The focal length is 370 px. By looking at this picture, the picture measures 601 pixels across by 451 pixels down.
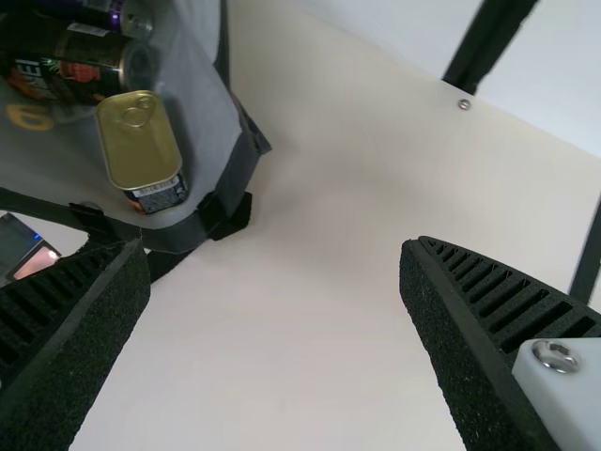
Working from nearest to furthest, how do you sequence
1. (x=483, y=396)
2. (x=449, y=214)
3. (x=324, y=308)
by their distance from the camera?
(x=483, y=396), (x=324, y=308), (x=449, y=214)

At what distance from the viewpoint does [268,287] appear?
1.016 feet

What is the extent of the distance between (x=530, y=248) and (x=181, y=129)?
34.2cm

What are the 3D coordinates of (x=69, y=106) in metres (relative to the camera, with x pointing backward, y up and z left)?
(-0.361, 0.117, 0.229)

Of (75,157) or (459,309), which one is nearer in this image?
(459,309)

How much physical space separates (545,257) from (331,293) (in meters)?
0.20

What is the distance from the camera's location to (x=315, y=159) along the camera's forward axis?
0.36 m

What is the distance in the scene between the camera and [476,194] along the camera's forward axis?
0.35 m

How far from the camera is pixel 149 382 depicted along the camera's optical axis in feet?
0.91

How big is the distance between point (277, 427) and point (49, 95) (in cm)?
35.9

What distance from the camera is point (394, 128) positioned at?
0.38m

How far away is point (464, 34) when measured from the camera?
0.36m

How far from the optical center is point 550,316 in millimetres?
75

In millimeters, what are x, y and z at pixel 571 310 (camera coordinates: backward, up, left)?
(-75, -18, -55)

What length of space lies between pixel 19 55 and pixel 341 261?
1.094 feet

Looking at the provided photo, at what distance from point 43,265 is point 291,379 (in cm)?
22.6

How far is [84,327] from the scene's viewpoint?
0.08m

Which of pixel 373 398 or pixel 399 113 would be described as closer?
pixel 373 398

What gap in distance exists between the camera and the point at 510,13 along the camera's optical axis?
32.1 centimetres

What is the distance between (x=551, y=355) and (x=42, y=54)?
1.336 ft

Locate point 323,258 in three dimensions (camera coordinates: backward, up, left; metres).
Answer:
(-0.322, -0.030, -0.019)

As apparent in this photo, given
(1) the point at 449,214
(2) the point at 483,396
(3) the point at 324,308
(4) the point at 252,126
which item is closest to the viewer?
(2) the point at 483,396

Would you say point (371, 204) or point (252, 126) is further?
point (371, 204)
